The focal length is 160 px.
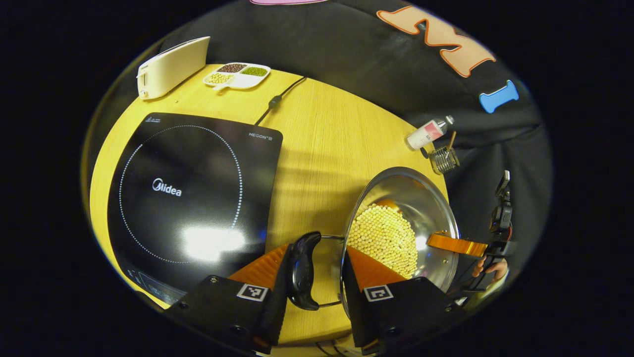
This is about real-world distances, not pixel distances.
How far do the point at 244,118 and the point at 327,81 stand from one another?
29.4 centimetres

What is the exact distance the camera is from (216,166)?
16.5cm

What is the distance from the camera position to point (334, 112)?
36.9 cm

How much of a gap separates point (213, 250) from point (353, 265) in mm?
148

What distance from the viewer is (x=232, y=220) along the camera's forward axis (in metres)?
0.156

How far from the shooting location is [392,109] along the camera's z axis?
1.559 ft

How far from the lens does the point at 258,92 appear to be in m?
0.298

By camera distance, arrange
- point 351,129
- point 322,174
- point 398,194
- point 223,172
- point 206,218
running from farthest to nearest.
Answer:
point 351,129 > point 322,174 > point 398,194 > point 223,172 > point 206,218

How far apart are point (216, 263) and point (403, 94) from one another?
64.0 cm

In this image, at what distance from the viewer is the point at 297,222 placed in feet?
0.774

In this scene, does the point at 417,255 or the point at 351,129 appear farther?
the point at 351,129

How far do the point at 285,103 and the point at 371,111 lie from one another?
0.913 ft

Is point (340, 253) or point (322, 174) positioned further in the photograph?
point (322, 174)

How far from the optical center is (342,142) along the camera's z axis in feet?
1.116

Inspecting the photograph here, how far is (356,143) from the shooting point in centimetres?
35.6

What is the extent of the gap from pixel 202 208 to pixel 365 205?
0.667 feet

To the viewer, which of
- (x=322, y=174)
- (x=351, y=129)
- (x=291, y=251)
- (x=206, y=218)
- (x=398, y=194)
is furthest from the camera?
(x=351, y=129)

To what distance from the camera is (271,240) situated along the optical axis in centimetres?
20.7

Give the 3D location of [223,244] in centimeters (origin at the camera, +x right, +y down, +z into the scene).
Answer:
(-10.5, 8.0, 14.1)

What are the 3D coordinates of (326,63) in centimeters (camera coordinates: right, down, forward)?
(2.5, -37.0, 32.3)

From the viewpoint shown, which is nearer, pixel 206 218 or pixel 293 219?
pixel 206 218

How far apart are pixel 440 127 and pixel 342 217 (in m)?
0.400

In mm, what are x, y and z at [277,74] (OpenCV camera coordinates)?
(-114, -348, 345)
